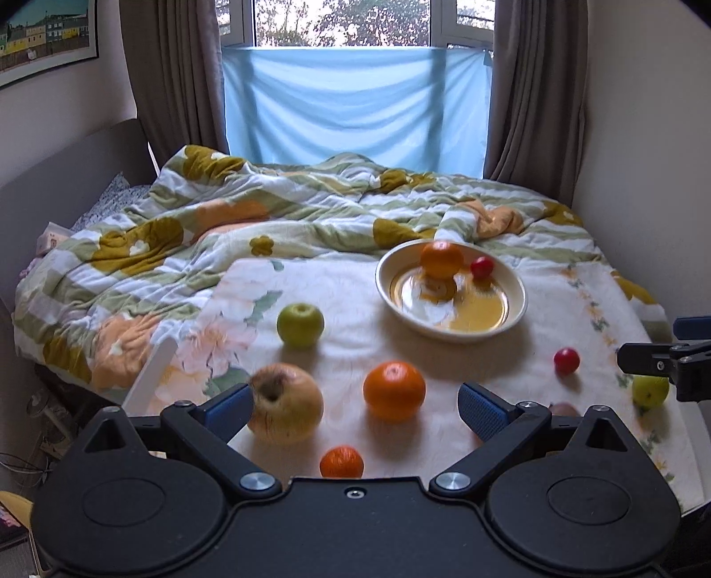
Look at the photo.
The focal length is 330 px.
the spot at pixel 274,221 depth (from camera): 97.4 cm.
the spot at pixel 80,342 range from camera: 64.4 cm.
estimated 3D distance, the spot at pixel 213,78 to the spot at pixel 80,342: 121.5 cm.
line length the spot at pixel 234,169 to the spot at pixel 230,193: 11.8 cm.
